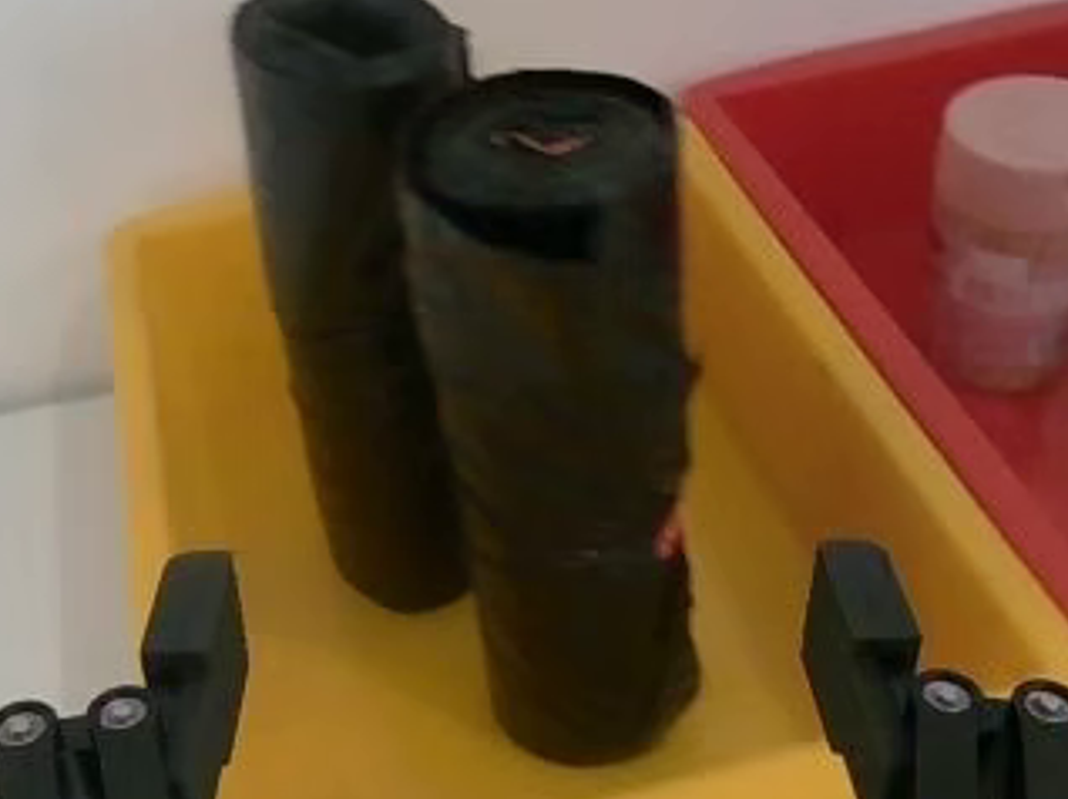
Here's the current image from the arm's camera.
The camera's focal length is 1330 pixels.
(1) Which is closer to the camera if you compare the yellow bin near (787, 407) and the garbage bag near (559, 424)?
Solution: The garbage bag
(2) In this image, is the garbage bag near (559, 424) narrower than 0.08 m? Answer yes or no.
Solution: Yes
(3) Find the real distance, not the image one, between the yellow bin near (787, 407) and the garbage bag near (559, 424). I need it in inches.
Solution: About 5.3 in
